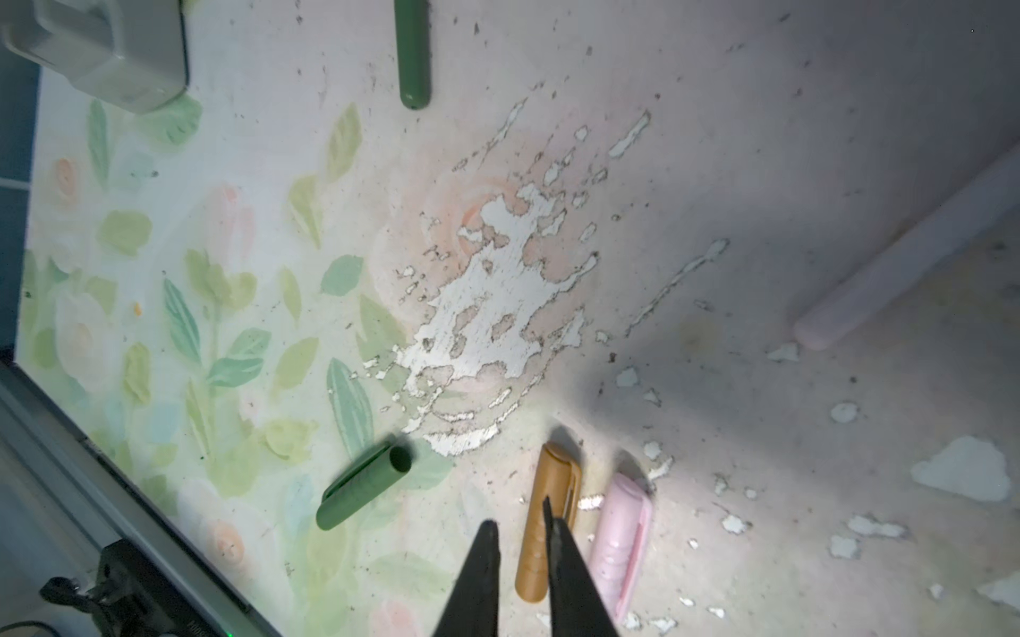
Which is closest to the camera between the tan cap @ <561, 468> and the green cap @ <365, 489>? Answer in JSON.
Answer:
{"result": "tan cap"}
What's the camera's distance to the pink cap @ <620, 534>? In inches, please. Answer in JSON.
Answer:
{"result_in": 5}
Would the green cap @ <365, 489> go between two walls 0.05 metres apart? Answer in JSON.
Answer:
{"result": true}
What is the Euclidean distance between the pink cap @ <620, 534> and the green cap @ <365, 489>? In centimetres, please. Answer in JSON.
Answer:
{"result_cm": 11}
